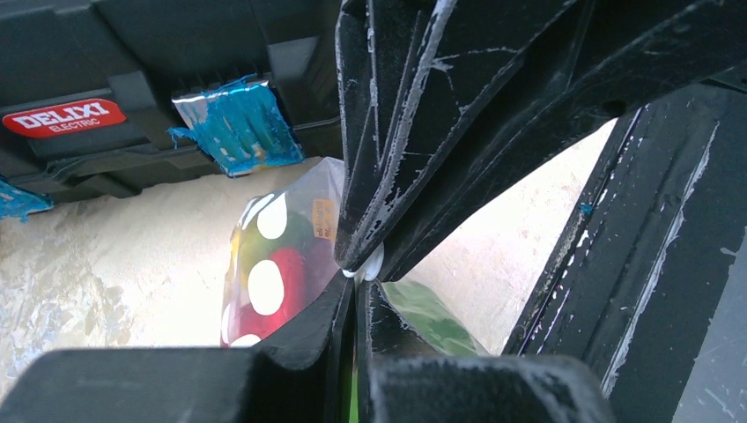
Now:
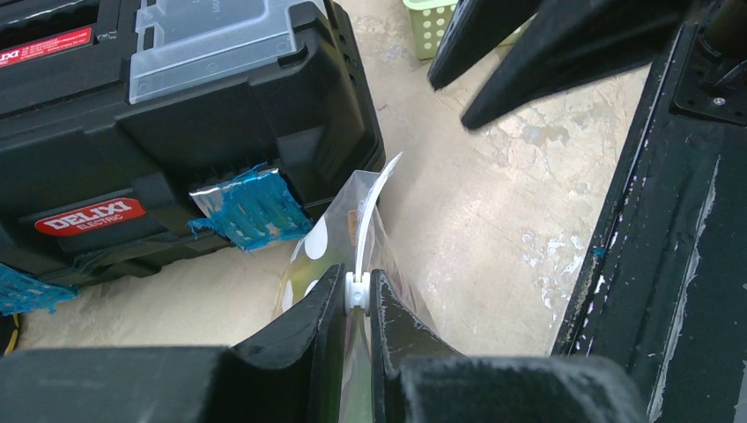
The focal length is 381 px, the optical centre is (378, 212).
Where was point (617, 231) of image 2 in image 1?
[606, 188]
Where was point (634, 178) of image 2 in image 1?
[631, 138]
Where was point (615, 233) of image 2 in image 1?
[604, 191]
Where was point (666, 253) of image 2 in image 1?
[652, 213]
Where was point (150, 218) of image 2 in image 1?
[129, 125]
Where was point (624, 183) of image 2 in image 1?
[620, 143]
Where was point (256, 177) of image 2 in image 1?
[244, 88]
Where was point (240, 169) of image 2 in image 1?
[228, 80]
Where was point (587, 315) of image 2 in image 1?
[567, 267]
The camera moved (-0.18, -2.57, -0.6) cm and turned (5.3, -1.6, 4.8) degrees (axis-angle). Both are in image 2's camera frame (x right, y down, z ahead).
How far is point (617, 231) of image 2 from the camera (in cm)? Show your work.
Same point in image 1: (606, 188)
Lens distortion: small
With the camera's turn undone = (606, 188) rotated by (-5.3, 1.6, -4.8) degrees = (618, 203)
Parallax in y = 203 - 231 = -28 px
Pixels from centre = 203 - 212 = -9 px
Depth = (focal length × move down - pixels from centre × move ahead) / parallax = (381 × (-2.57) - (-9) × (-0.6)) / (-28) = (-979.17 - 5.4) / (-28) = -984.57 / (-28) = 35.2 cm
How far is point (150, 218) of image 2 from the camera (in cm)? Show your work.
Same point in image 1: (129, 125)
Lens distortion: small
With the camera's turn undone = (129, 125) rotated by (-5.3, 1.6, -4.8) degrees = (143, 182)
Parallax in y = 182 - 218 = -36 px
Pixels from centre = 182 - 212 = -30 px
Depth = (focal length × move down - pixels from centre × move ahead) / parallax = (381 × (-2.57) - (-30) × (-0.6)) / (-36) = (-979.17 - 18) / (-36) = -997.17 / (-36) = 27.7 cm
